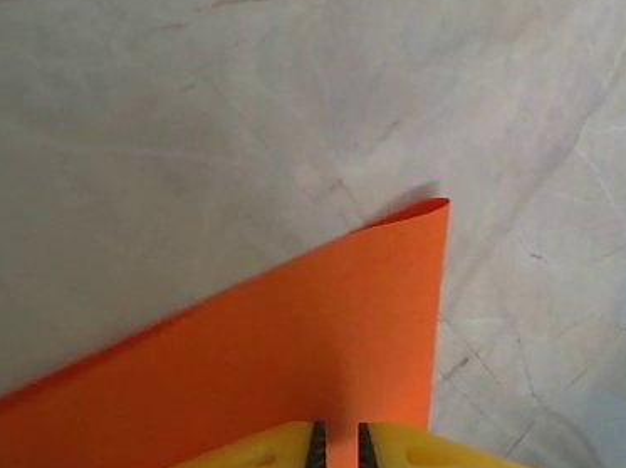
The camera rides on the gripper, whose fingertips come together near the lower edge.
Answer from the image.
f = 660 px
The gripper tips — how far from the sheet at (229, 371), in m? Looks like 0.028 m.
